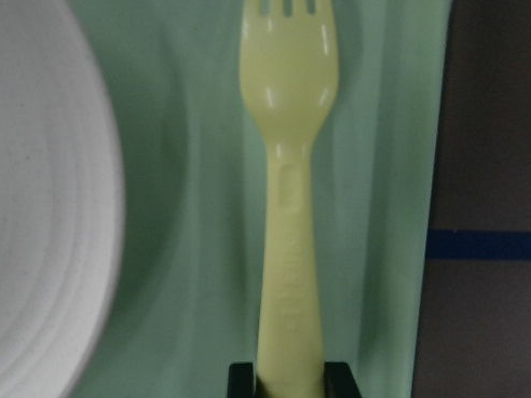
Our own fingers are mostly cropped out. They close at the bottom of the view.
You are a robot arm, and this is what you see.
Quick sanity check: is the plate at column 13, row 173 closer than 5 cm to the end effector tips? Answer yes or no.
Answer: No.
